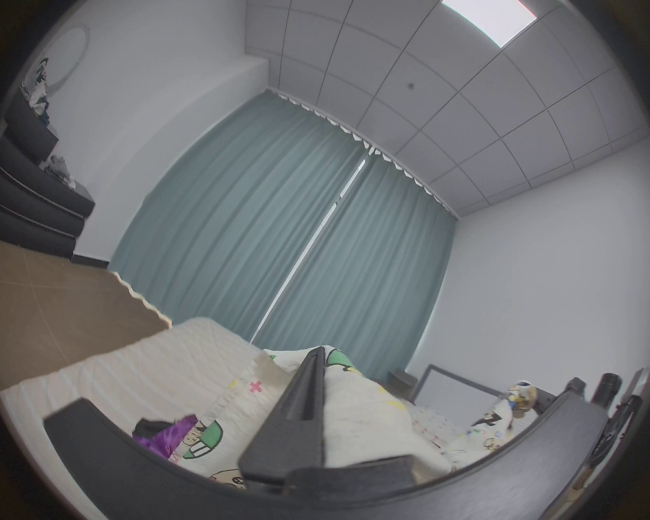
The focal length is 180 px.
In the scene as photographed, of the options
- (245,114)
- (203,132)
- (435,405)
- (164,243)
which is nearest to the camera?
(435,405)

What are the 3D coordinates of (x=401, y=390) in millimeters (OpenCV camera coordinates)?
(794, 1344, 1452)

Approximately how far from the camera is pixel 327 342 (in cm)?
150.9

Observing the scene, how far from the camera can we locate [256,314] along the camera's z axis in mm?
1391

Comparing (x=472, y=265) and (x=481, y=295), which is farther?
(x=472, y=265)

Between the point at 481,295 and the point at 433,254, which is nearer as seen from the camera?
the point at 481,295

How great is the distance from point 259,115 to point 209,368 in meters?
2.448

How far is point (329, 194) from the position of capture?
171.4cm

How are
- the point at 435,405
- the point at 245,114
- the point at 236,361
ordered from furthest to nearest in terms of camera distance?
the point at 245,114
the point at 435,405
the point at 236,361

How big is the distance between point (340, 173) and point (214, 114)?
5.190ft

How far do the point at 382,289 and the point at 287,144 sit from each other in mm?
1856

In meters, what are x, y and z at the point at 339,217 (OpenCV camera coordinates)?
(0.158, -0.420, 1.709)

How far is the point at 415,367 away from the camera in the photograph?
62.32 inches

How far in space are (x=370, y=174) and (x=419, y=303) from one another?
1.603m

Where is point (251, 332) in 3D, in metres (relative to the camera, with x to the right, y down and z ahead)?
(-0.612, 0.616, 1.362)

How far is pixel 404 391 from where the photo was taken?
1412mm

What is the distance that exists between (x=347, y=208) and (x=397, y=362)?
176.0cm

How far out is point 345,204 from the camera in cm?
174.3

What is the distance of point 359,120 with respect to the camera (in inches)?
68.49

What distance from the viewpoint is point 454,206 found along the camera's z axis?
2.081 meters

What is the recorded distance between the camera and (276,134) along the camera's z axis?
1672 millimetres

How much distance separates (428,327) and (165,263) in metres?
2.794

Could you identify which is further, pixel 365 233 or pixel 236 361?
pixel 365 233
